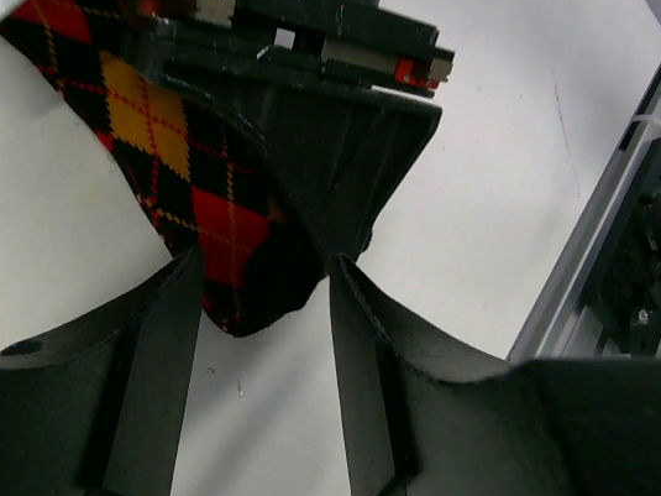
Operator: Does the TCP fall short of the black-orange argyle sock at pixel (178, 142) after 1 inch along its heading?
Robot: Yes
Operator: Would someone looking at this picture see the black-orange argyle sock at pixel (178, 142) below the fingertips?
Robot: No
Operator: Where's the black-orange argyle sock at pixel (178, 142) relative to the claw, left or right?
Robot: Left
